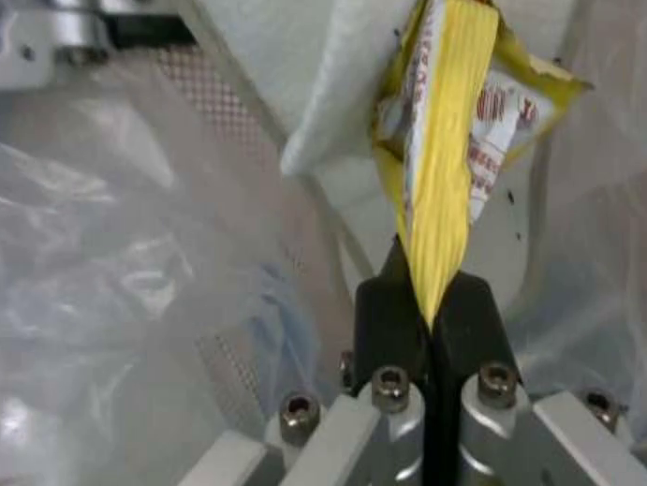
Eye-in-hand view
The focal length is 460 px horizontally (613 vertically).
**Kindly provide the distance between pixel (632, 96) and pixel (549, 260). [cm]**
Estimated: 13.9 centimetres.

**Kindly provide the distance between pixel (600, 313) and pixel (630, 164). [cm]**
Estimated: 10.9 centimetres.

**Kindly provide the distance between pixel (595, 265) and pixel (532, 290). [cm]**
Estimated: 5.5 centimetres.

**Quick one: depth of pixel (565, 361) (cm)?**
Estimated at 36.5 centimetres.

**Let me know the depth of pixel (632, 96). [cm]**
Close to 39.6 centimetres.

**How far away from the viewer does pixel (600, 313) sit (cm)?**
The camera is 36.4 centimetres from pixel (600, 313).

**What is the distance between the camera and pixel (595, 265) (cm)?**
Depth: 37.7 centimetres.

**What's the distance to pixel (549, 260) from the camera position (cm)?**
Its depth is about 39.5 centimetres.

